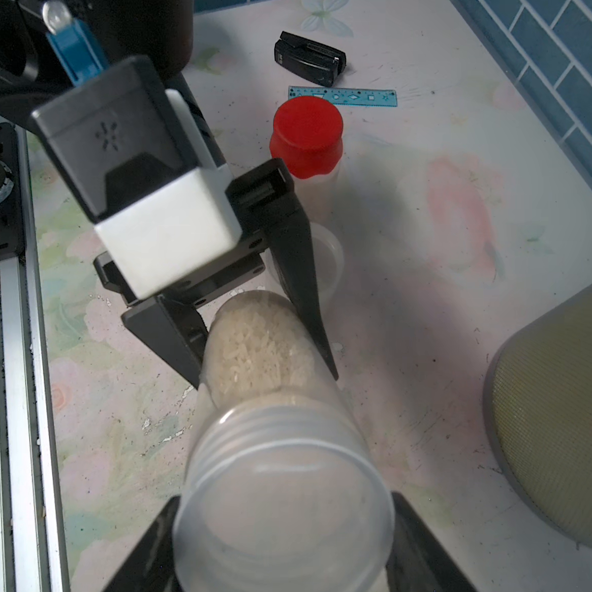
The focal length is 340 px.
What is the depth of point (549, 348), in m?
0.277
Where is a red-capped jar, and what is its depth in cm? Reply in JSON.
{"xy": [307, 134], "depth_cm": 31.9}
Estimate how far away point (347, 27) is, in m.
0.577
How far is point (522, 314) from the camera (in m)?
0.408
